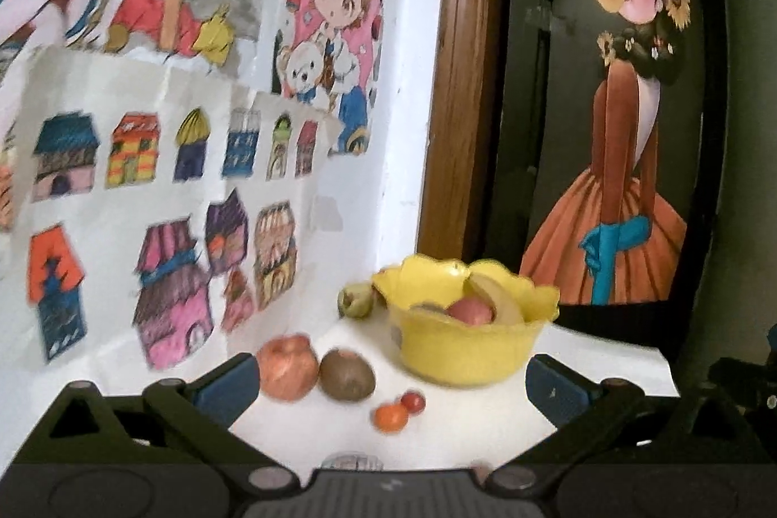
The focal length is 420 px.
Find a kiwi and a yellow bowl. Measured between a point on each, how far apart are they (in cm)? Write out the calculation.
Kiwi: pixel (347, 377), depth ≈ 39.2 cm
Yellow bowl: pixel (443, 349), depth ≈ 41.5 cm
Offset across the image ≈ 9.9 cm
Depth offset = 41.5 − 39.2 = 2.3 cm
Straight-line distance = √(offset across the image² + depth offset²) = √(9.9² + 2.3²) = 10.2 cm
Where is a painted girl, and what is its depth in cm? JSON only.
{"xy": [608, 243], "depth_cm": 98.5}
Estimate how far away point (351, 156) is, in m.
0.57
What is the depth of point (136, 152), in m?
0.23
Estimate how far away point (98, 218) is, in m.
0.21
